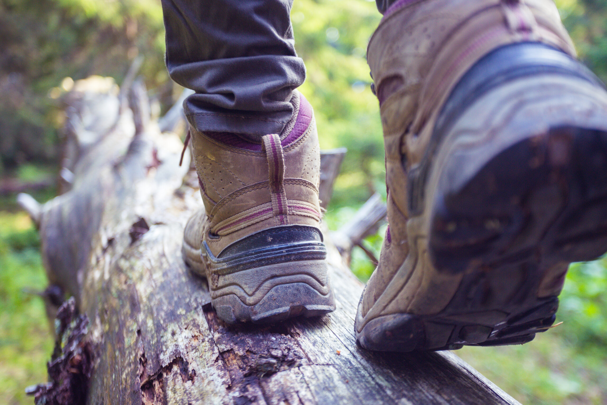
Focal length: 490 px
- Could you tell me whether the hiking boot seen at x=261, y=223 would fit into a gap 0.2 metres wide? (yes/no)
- yes
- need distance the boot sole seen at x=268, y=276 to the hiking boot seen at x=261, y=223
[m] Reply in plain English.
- The Euclidean distance from the boot sole seen at x=268, y=276 to the hiking boot seen at x=261, y=223 measures 0.037 metres.
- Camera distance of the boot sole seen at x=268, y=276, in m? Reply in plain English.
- The boot sole seen at x=268, y=276 lies at roughly 0.320 metres from the camera.
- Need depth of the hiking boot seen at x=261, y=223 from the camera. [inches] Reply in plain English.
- Along the camera's viewing axis, the hiking boot seen at x=261, y=223 is 13.1 inches out.
